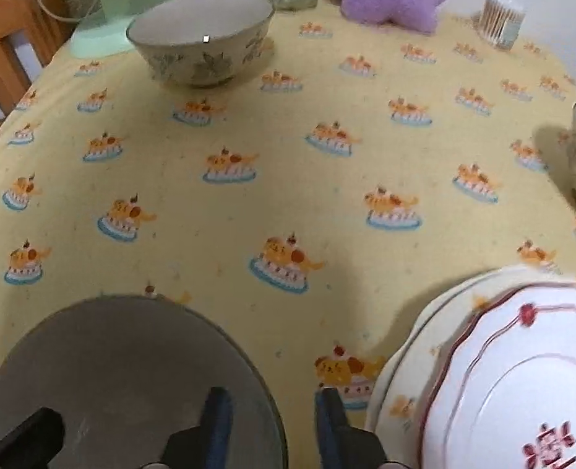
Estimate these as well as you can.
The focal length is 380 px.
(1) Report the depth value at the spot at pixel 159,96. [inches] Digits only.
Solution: 12.9
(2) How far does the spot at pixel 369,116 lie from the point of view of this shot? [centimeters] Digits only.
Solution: 30.8
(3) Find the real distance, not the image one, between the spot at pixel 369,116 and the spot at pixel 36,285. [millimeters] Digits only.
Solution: 287
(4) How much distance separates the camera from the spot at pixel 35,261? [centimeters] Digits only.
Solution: 23.0
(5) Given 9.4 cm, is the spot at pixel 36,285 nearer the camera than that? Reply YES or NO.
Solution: NO.
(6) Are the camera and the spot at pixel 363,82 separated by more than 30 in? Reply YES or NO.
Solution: NO.
